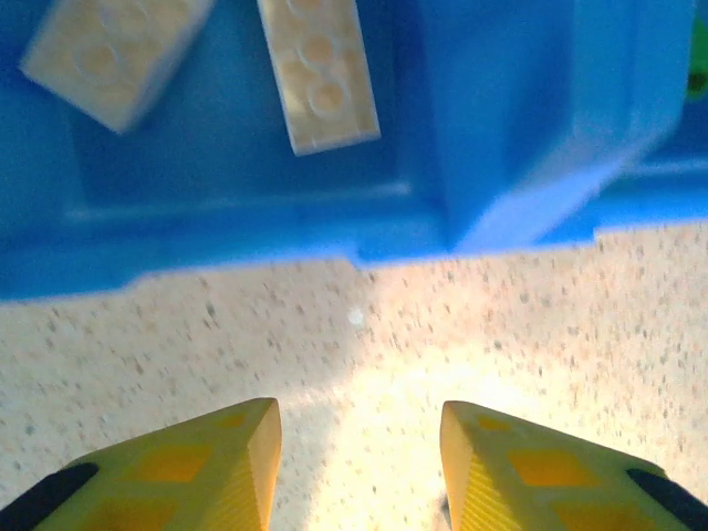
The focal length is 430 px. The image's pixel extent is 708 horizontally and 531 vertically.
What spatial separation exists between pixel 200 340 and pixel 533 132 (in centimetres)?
15.6

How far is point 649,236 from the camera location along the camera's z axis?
0.209m

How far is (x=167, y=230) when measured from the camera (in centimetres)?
12.5

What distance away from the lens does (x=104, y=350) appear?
0.182 meters

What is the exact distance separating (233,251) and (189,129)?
6.8cm

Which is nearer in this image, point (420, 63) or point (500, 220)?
point (500, 220)

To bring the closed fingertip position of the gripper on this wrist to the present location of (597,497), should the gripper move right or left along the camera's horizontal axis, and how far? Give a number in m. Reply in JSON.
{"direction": "right", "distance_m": 0.031}

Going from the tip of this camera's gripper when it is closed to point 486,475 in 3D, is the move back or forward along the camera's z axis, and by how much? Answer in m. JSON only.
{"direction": "back", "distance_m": 0.031}

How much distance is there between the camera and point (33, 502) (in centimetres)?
5.5

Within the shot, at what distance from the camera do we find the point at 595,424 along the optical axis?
0.232 meters

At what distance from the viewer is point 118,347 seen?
183 millimetres

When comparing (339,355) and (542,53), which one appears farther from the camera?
(339,355)

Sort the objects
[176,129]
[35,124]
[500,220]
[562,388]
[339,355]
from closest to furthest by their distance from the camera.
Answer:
[500,220]
[35,124]
[176,129]
[339,355]
[562,388]

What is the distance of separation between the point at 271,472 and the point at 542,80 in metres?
0.094

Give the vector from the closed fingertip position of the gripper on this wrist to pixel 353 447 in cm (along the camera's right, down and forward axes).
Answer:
(-0.2, 5.6, 11.9)

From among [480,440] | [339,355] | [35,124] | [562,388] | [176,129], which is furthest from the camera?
[562,388]

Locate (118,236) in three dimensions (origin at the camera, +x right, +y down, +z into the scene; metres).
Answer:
(-0.068, -0.008, 0.124)

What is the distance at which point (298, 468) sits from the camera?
21.0cm

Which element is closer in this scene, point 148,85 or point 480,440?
point 480,440

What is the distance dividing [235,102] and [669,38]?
0.451ft

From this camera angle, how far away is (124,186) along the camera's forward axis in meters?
0.165

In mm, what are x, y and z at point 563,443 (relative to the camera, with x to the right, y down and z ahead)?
(34, 29, 70)

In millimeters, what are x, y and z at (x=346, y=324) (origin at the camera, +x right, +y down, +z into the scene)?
(-3, 27, 196)

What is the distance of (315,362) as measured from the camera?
19.8 centimetres

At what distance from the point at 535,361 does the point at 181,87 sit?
0.663 feet

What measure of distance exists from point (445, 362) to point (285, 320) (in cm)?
8.0

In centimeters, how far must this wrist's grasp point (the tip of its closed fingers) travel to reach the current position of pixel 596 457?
4.6
